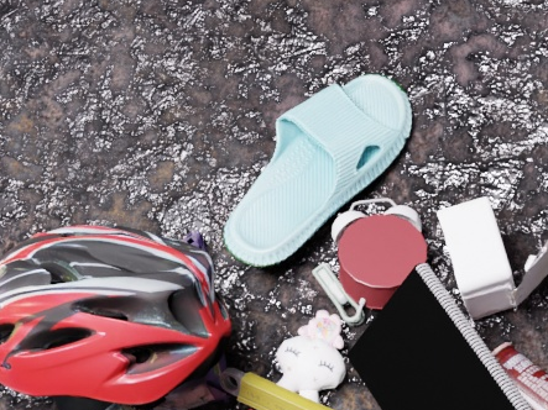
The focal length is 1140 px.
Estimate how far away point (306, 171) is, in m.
1.20
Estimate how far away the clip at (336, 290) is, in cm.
121.8
